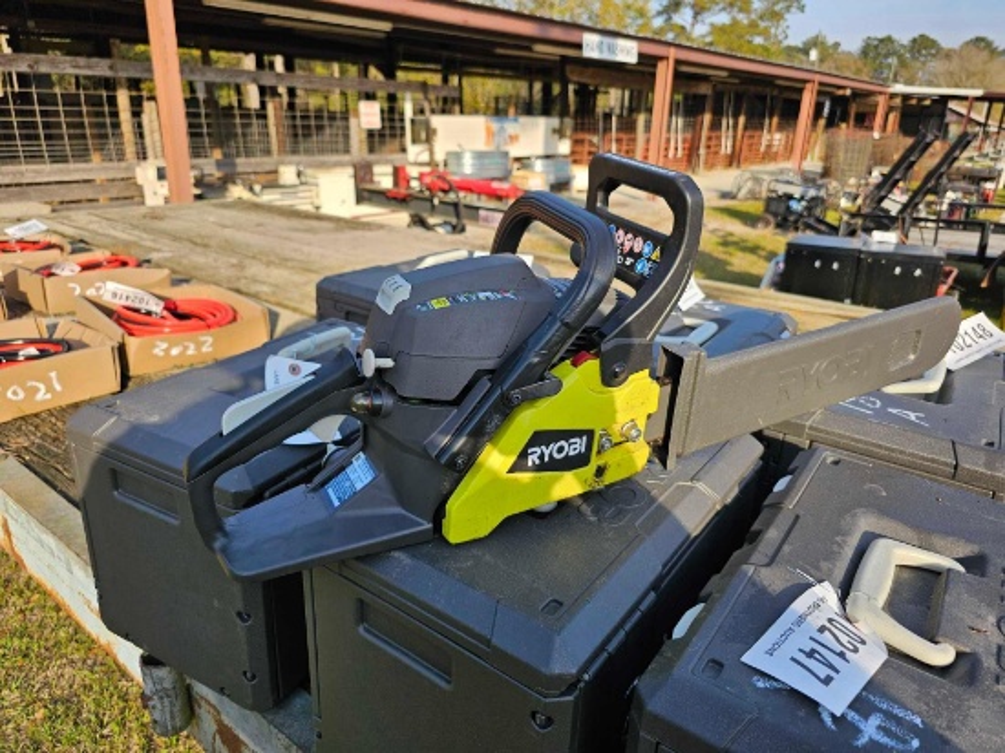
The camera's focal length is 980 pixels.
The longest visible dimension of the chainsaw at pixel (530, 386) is 0.69 m.
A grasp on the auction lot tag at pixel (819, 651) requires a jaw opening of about 0.08 m.
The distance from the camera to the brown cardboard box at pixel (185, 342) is 2.08 m.
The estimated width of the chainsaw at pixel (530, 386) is 0.25 m.
